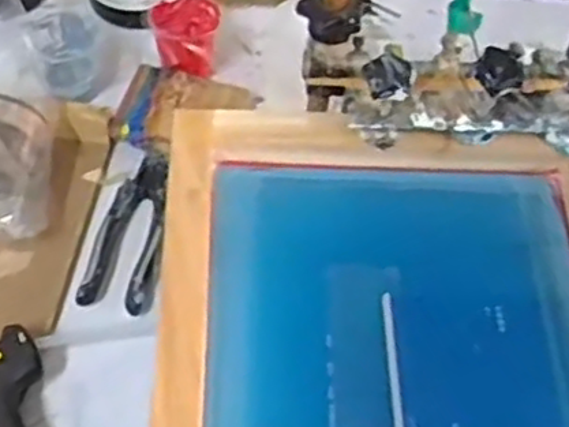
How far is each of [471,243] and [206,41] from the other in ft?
1.033

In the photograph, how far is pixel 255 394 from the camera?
0.514 meters

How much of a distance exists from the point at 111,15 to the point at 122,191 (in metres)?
0.250

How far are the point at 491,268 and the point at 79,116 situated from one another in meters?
0.365

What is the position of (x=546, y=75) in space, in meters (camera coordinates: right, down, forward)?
(0.180, -0.098, 0.602)

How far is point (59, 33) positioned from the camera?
0.761 metres

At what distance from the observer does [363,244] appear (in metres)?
0.576

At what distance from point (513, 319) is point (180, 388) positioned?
0.715 feet

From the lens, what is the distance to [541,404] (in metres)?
0.529

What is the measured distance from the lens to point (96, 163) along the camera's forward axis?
726 millimetres

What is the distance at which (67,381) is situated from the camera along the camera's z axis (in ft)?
2.018

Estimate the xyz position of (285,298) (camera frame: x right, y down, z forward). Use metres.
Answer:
(-0.001, 0.052, 0.546)

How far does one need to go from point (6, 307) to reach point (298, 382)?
0.247 meters

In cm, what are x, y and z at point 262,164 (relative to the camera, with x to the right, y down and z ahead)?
(-1.7, -3.6, 60.0)

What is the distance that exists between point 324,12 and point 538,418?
0.289 meters

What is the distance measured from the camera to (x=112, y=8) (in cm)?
84.5

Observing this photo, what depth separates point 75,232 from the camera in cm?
68.3

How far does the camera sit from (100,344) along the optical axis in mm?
635
